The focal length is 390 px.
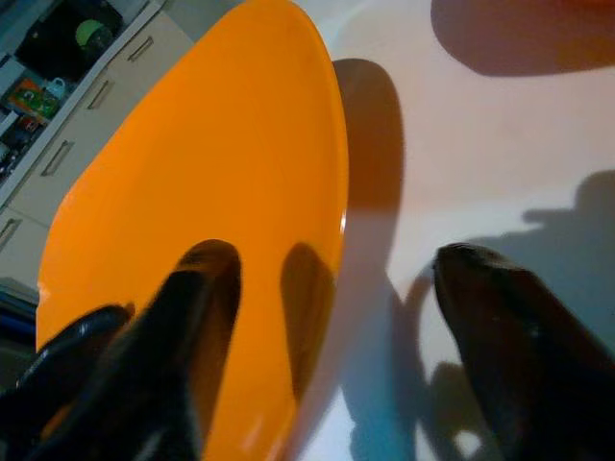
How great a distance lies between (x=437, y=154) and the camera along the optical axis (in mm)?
137

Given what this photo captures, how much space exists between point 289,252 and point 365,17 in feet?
0.563

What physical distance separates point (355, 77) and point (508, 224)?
4.92 inches

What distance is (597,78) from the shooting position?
0.111 metres

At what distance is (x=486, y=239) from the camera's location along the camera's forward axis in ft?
0.358

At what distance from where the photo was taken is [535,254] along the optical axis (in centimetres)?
9.8

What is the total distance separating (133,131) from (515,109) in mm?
233

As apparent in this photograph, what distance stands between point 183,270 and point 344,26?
8.69 inches

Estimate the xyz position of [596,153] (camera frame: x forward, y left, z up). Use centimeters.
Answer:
(10.1, -7.5, 1.9)

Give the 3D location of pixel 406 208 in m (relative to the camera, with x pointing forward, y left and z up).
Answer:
(0.133, -0.034, 0.006)

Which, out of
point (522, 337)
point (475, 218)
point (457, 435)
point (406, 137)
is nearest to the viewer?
point (522, 337)

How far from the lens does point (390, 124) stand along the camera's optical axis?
0.161 metres

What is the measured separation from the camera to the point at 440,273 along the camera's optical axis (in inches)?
4.02

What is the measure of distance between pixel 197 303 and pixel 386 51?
17.1cm

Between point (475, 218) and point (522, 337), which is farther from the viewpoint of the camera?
point (475, 218)

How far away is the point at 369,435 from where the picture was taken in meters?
0.101

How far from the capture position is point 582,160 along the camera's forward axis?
10.2cm

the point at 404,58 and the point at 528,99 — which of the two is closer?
the point at 528,99

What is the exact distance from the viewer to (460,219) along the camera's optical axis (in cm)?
11.8

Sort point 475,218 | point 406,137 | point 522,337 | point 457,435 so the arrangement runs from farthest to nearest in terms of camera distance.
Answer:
point 406,137 > point 475,218 > point 457,435 > point 522,337

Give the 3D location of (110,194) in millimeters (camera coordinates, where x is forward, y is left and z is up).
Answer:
(264, 134, 22)

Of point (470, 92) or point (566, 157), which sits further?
point (470, 92)

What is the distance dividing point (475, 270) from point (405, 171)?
6.7 cm
